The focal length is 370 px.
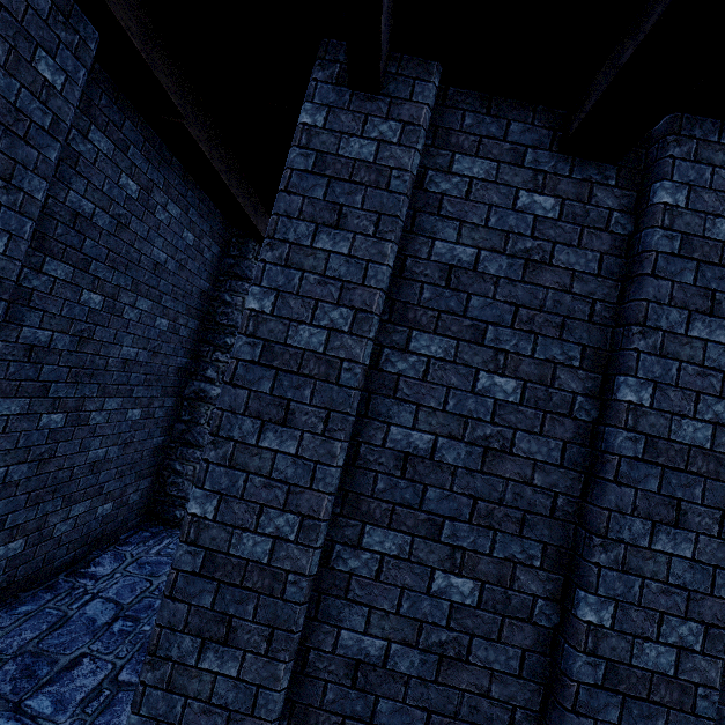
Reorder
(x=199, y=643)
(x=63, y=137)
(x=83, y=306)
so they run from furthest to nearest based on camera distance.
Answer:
1. (x=83, y=306)
2. (x=63, y=137)
3. (x=199, y=643)

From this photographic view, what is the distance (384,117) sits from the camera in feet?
9.28

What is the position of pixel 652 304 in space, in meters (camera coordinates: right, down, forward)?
(2.09, -0.42, 2.65)

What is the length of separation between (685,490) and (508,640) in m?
1.61

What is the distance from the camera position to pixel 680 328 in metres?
2.63

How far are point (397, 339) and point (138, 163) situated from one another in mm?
4302

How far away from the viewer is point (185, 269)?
6.29m

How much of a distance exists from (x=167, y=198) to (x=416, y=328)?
4641mm

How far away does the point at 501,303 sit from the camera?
288 centimetres

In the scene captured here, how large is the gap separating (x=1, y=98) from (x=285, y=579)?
13.6 ft

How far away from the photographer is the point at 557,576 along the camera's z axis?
268cm

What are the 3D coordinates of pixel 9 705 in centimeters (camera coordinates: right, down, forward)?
(-306, 297, 325)

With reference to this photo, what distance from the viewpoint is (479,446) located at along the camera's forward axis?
278 cm

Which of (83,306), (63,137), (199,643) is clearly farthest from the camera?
(83,306)

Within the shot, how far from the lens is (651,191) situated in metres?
2.79

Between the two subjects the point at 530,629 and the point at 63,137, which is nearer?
the point at 530,629

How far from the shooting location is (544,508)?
273 centimetres

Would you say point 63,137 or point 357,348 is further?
point 63,137

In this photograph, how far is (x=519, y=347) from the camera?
2841mm

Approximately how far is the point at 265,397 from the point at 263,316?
590mm

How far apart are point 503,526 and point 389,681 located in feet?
4.47

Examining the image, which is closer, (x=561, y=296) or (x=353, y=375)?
(x=353, y=375)

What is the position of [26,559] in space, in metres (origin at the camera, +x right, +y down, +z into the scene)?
(-4.07, 2.38, 4.52)
